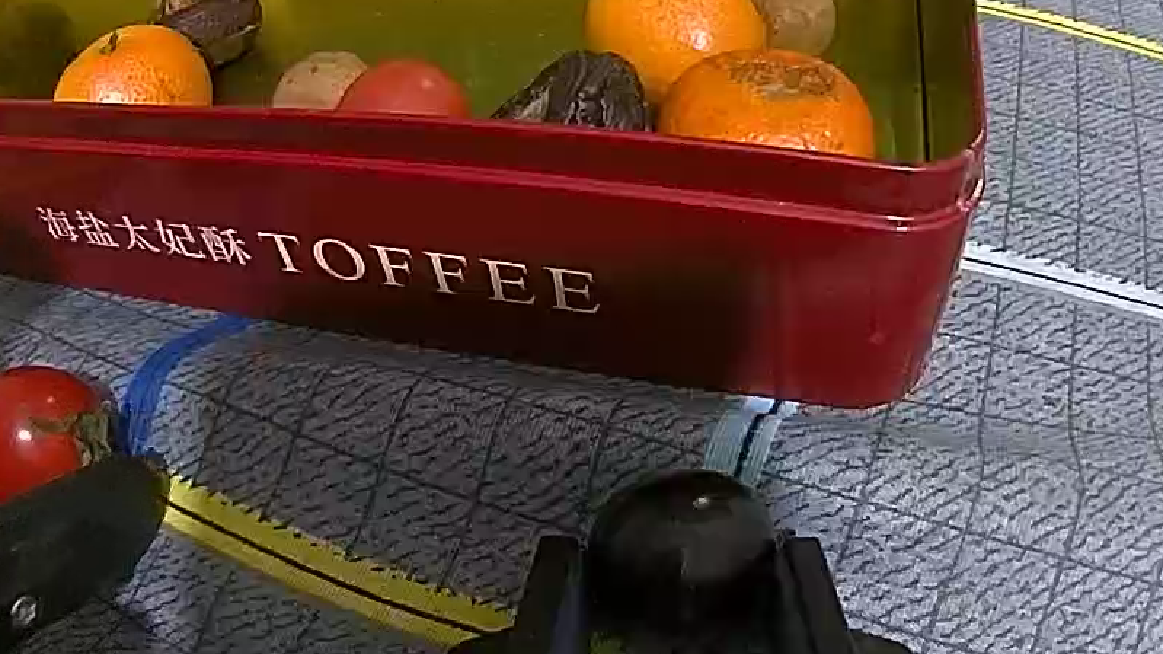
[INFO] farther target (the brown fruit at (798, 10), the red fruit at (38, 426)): brown fruit
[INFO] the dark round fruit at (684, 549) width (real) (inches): 1.0
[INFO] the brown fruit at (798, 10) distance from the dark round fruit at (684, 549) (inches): 5.2
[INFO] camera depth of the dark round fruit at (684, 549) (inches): 4.3
